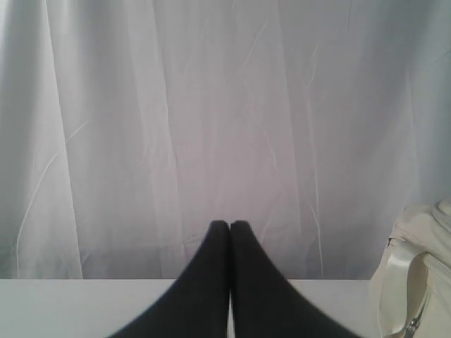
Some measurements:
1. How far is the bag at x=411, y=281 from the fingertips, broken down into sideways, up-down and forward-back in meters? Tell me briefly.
Estimate: 0.231 meters right, 0.231 meters down and 0.253 meters forward.
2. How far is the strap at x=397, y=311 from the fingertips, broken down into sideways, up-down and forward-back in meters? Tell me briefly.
Estimate: 0.219 meters right, 0.274 meters down and 0.248 meters forward.
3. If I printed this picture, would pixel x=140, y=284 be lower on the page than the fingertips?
Yes.
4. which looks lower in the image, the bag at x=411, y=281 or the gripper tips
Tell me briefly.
In the image, the bag at x=411, y=281 appears lower than the gripper tips.
